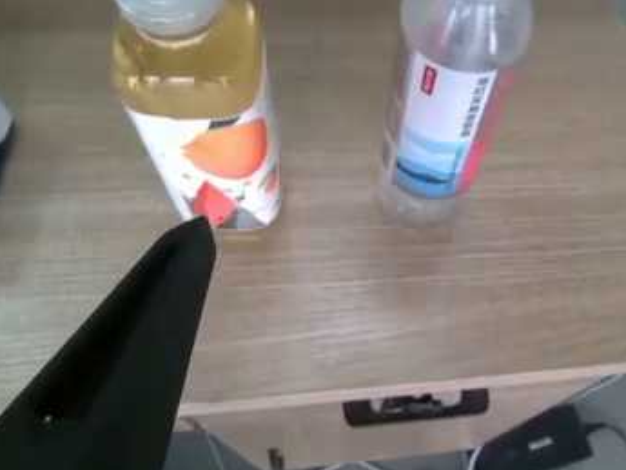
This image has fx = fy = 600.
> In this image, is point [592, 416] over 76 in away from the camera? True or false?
false
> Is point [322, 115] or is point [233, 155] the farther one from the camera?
point [322, 115]
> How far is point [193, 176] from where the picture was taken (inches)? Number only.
12.1
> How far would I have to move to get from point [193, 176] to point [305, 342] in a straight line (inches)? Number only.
4.5
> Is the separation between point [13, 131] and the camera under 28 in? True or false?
true
